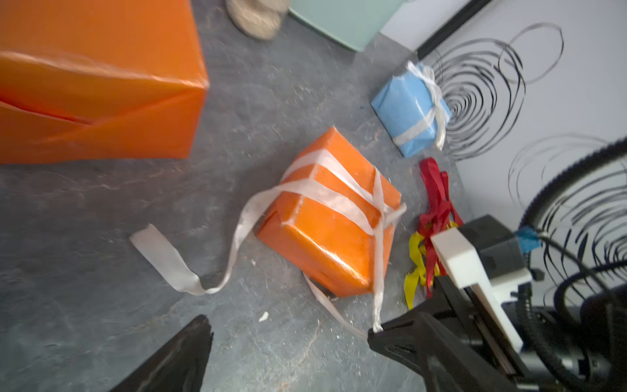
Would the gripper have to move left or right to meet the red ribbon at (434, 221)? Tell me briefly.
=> Confirmed: right.
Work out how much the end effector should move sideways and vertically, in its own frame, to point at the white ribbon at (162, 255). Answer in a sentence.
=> To center the white ribbon at (162, 255) on the tool axis, the gripper moves 13.6 centimeters to the left and 4.5 centimeters down.
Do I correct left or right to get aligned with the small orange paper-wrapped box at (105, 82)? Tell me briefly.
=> Easy: left.
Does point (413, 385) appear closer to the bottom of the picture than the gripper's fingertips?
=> Yes.
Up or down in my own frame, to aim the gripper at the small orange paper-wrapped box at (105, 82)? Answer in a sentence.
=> In the gripper's frame, the vertical direction toward the small orange paper-wrapped box at (105, 82) is up.
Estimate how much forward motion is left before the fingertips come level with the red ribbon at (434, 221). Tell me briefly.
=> Around 32.1 centimeters to go.
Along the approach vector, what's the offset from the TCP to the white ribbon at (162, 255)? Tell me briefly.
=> Estimated 9.4 centimeters.
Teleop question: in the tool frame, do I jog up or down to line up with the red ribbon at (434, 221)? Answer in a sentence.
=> For pointing at the red ribbon at (434, 221), the required vertical shift in gripper coordinates is down.
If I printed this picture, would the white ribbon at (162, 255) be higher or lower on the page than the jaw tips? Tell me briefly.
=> The white ribbon at (162, 255) is higher in the picture.
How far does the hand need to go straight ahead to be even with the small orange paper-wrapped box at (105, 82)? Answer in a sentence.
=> That'd be 7.5 centimeters.
